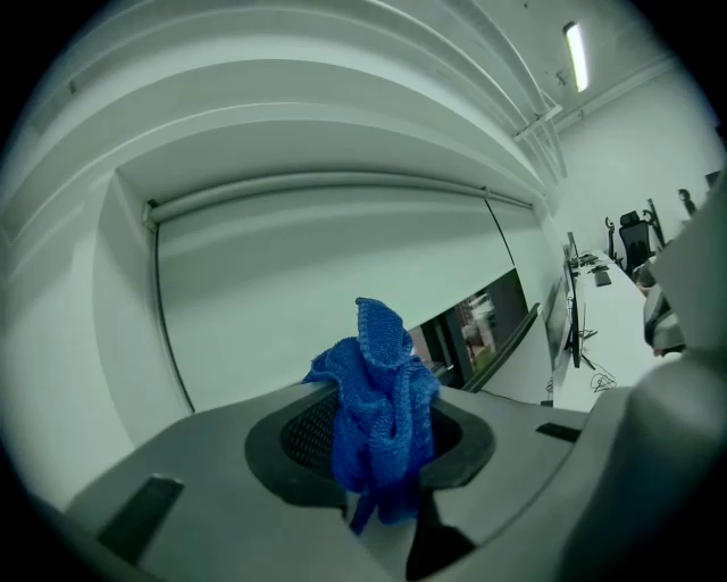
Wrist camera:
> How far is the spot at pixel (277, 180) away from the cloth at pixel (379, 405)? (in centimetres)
61.8
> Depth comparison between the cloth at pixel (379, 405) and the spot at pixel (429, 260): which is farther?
spot at pixel (429, 260)
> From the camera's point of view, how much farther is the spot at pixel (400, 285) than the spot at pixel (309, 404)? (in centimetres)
50.0
